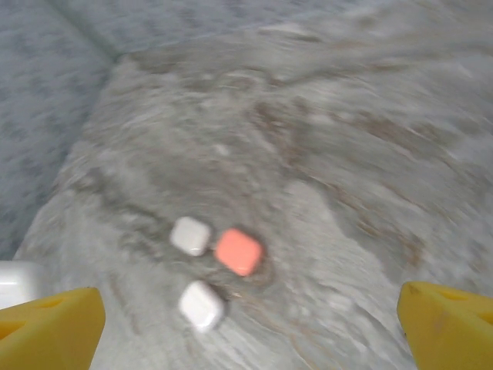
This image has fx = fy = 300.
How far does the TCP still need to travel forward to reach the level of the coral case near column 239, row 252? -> 21.8 centimetres
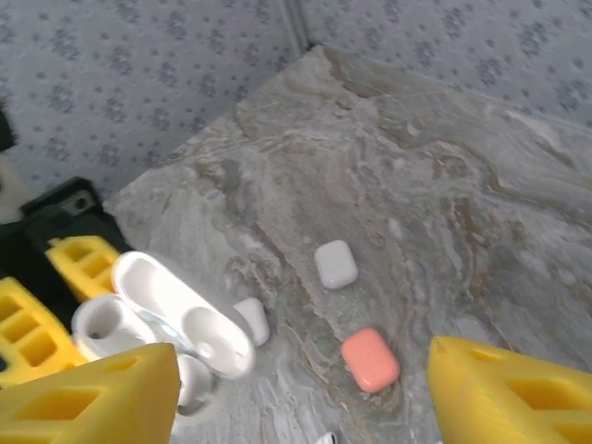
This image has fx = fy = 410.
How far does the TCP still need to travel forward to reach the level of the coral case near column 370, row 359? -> 22.8 centimetres
